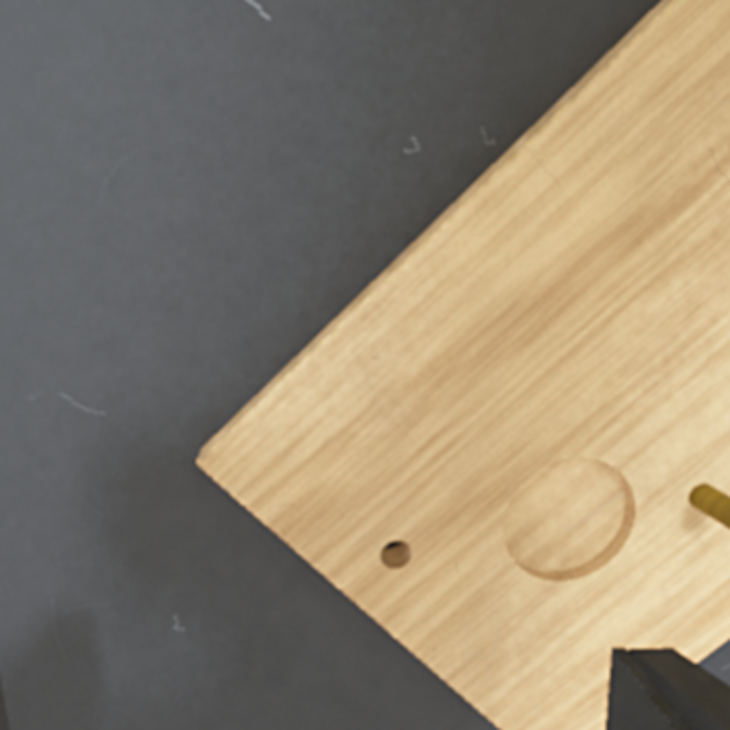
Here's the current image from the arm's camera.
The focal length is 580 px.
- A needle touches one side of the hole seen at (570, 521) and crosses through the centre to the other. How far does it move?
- 1.1 in
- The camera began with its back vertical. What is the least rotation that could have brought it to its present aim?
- 76°
